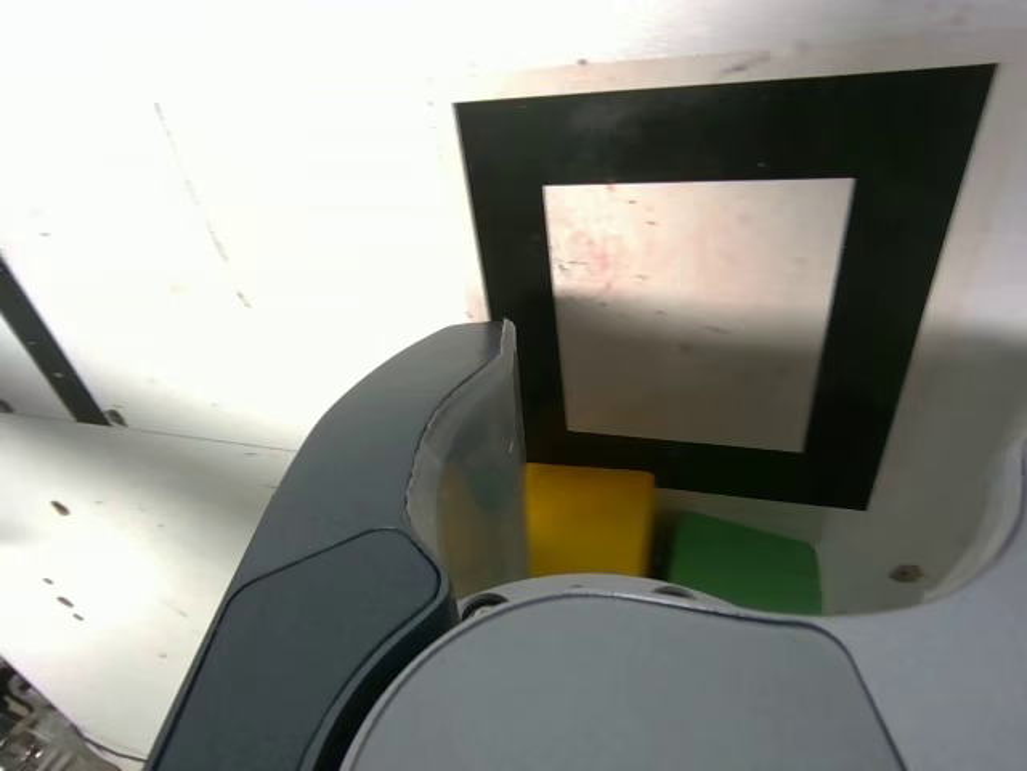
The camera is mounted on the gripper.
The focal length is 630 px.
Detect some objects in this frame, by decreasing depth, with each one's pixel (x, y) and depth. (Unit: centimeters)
green block: [737, 564], 17.1 cm
yellow block: [580, 519], 16.8 cm

